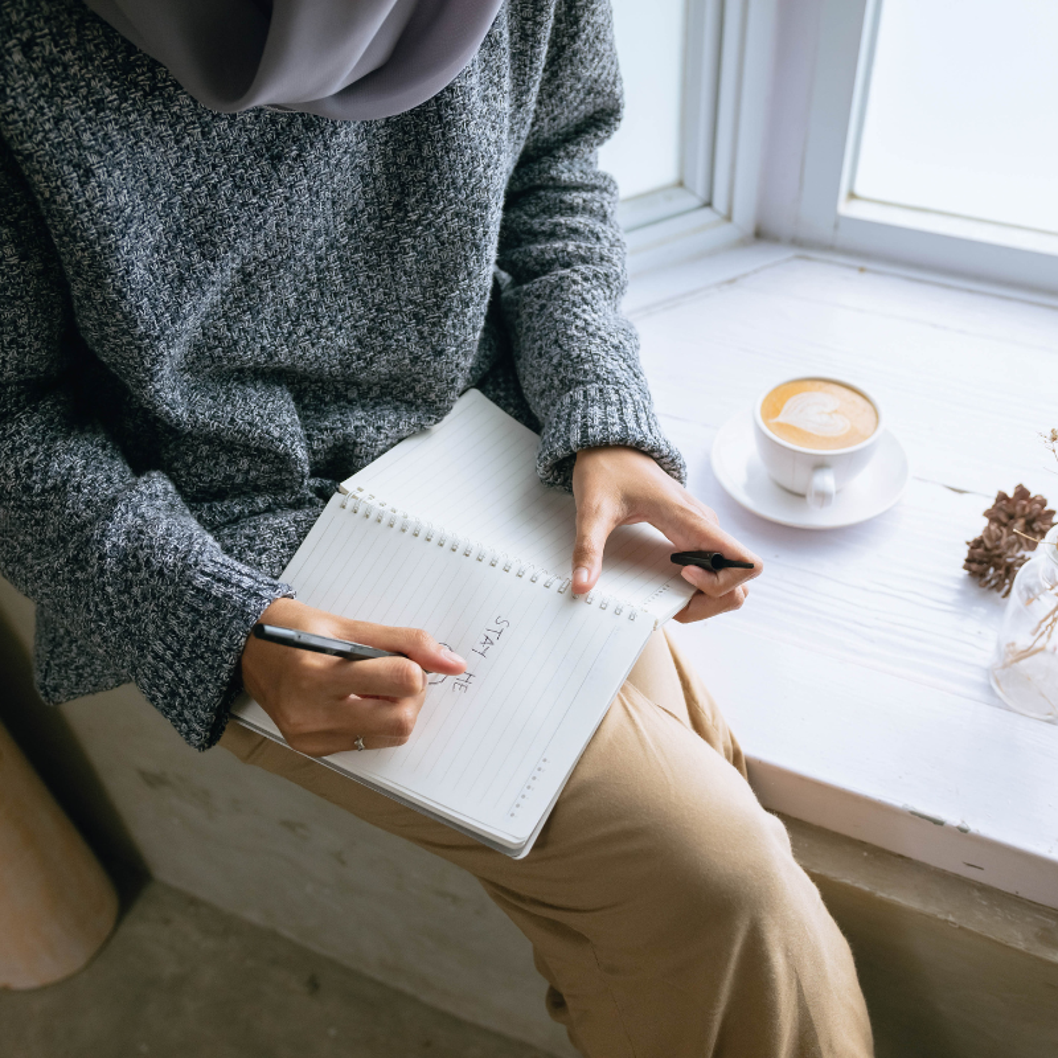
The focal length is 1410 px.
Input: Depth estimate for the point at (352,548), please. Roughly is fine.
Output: 936 mm.
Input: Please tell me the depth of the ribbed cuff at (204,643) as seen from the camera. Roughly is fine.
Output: 868 mm.
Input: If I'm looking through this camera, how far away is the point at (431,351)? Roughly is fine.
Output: 989 mm.
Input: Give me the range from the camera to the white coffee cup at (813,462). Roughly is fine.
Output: 1096 mm.
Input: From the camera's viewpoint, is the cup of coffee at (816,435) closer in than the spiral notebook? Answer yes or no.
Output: No.
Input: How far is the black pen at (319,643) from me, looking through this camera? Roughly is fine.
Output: 833 mm.
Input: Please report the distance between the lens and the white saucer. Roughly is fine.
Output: 1152 mm.
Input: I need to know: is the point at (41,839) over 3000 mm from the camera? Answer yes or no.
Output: No.
